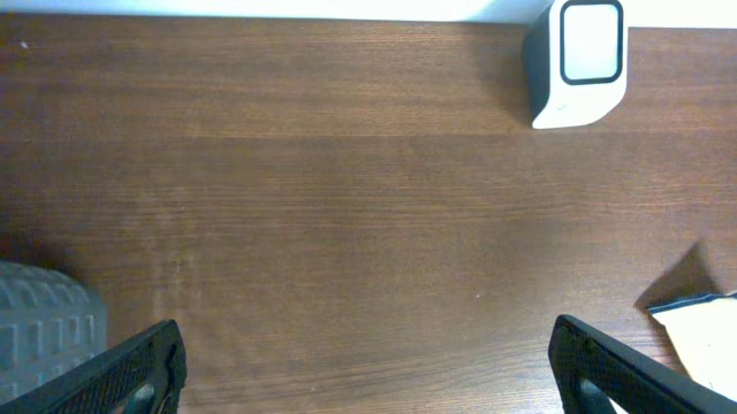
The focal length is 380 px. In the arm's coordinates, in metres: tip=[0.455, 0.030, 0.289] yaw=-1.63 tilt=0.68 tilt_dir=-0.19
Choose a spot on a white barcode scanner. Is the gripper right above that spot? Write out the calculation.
White barcode scanner: pixel (580, 58)
Where the gripper would land: (339, 302)
Error right in the picture: about 0.246 m
Error up in the picture: about 0.253 m
Picture right, in the arm's axes = (cos(yaw), sin(yaw)) = (cos(-1.63), sin(-1.63)) = (-0.059, -0.998)
Picture up, in the arm's axes = (-sin(yaw), cos(yaw)) = (0.998, -0.059)
Move = error right * picture right + error up * picture up = 0.246 * (-0.059, -0.998) + 0.253 * (0.998, -0.059) = (0.238, -0.260) m
Target = tip + move = (0.455, 0.030) + (0.238, -0.260) = (0.693, -0.230) m
Length of the move = sqrt(0.238^2 + (-0.260)^2) = 0.352 m
Lined up (within 0.02 m)? 0.352 >= 0.02, so no
